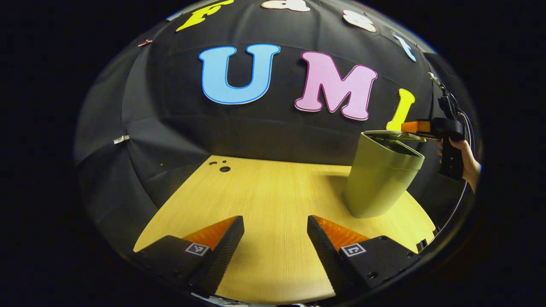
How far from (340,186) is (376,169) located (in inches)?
11.73

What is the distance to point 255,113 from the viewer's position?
55.0 centimetres

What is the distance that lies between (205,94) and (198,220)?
0.551 meters

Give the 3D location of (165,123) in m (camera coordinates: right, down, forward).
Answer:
(-0.582, -0.203, 0.543)

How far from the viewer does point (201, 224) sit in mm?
329

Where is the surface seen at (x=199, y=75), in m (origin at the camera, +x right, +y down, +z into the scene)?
(-0.320, -0.404, 0.426)

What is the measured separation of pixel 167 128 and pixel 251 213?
647mm

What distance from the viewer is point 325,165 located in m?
0.756

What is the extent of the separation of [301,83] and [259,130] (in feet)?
0.970

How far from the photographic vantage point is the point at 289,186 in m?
0.567

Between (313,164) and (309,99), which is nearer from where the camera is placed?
(309,99)

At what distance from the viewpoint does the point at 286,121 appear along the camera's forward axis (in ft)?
1.868

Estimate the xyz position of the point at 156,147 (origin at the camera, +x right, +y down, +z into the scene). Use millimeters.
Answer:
(-638, -62, 542)

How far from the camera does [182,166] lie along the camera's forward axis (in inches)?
27.20

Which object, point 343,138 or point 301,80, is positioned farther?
point 343,138

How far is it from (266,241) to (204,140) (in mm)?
591

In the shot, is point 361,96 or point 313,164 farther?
point 313,164

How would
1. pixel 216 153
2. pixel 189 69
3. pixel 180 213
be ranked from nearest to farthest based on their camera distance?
pixel 180 213
pixel 189 69
pixel 216 153

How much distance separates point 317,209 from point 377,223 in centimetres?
26.7

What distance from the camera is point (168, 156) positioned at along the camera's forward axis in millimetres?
608

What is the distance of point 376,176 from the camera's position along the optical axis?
0.991ft

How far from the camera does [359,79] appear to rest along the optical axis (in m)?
0.422

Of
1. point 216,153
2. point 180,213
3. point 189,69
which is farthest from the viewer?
point 216,153
